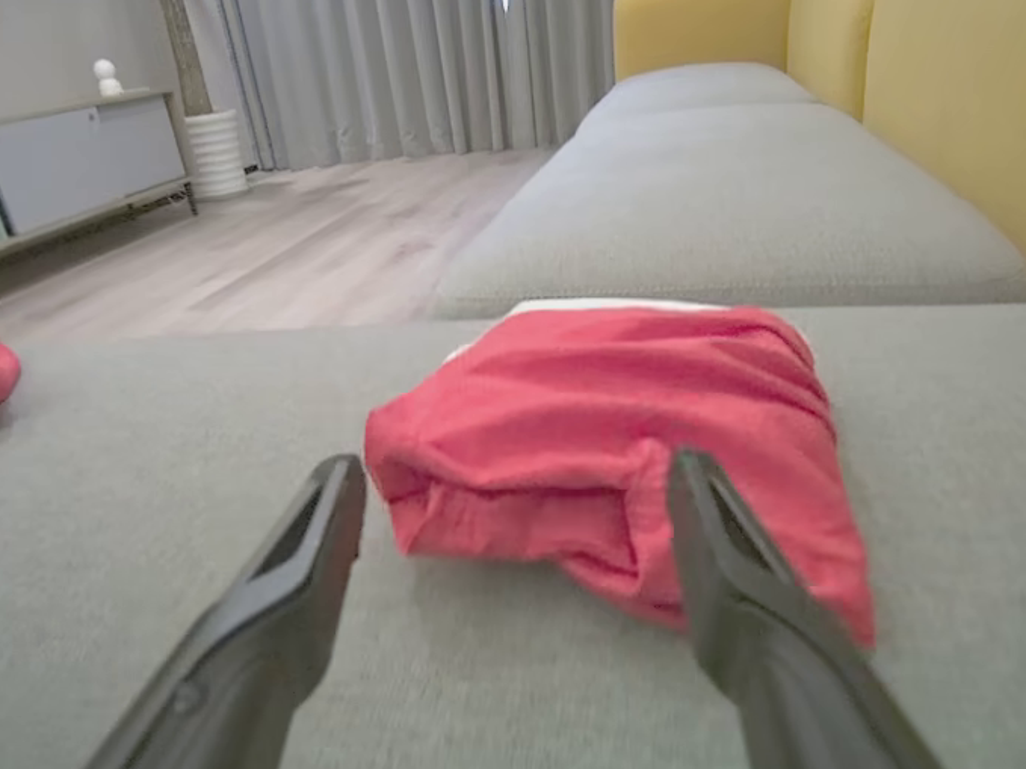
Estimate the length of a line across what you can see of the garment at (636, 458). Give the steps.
Real size ~ 16.0 cm
Opposite edges: (366, 430), (840, 480)
Size in the image = sqrt((840 - 366)**2 + (480 - 430)**2) = 477 px
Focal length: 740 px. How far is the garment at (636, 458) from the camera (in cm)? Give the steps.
Depth = focal length * real size / size in the image = 740 * 16.0 / 477 = 24.8 cm
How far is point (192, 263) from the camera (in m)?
2.368
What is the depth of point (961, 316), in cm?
43.1
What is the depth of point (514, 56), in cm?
357.2
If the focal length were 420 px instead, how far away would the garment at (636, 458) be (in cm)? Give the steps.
Depth = focal length * real size / size in the image = 420 * 16.0 / 477 = 14.1 cm
